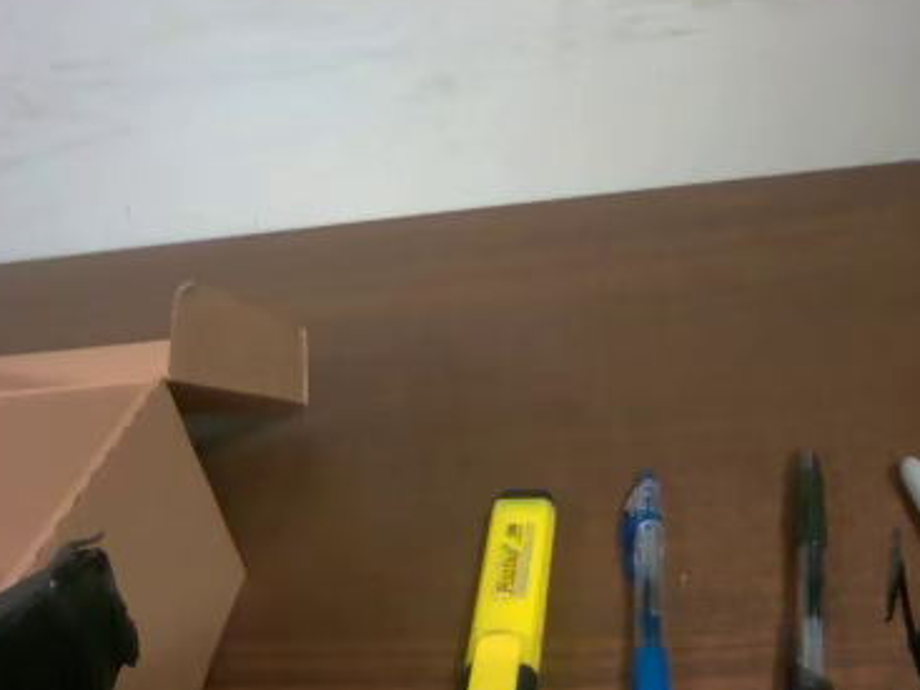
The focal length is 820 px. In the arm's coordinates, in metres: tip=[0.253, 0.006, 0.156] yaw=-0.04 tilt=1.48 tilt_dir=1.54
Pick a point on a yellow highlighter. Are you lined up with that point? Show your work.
Yellow highlighter: pixel (510, 613)
Spot straight below the gripper: below the picture
Error right in the picture ≈ -0.026 m
Error up in the picture ≈ 0.125 m
Picture right, in the arm's axes = (cos(yaw), sin(yaw)) = (cos(-0.04), sin(-0.04)) = (0.999, -0.040)
Picture up, in the arm's axes = (-sin(yaw), cos(yaw)) = (0.040, 0.999)
Move = error right · picture right + error up · picture up = -0.026 · (0.999, -0.040) + 0.125 · (0.040, 0.999) = (-0.021, 0.126) m
Target = tip + move = (0.253, 0.006) + (-0.021, 0.126) = (0.232, 0.132) m
Distance to move = √((-0.021)² + 0.126²) = 0.128 m
Lined up (within 0.02 m)? 0.128 ≥ 0.02, so no
